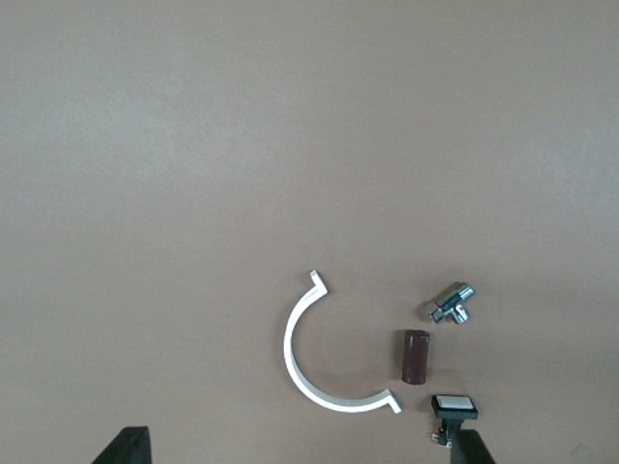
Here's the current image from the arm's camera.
Report the depth value at the point at [572, 12].
a) 36 inches
b) 23 inches
b) 23 inches

Report the depth value at the point at [464, 242].
a) 11 inches
b) 24 inches
b) 24 inches

Report the depth value at the point at [217, 291].
a) 16 inches
b) 24 inches
b) 24 inches

Report the depth value at the point at [547, 271].
a) 11 inches
b) 5 inches
c) 24 inches
c) 24 inches

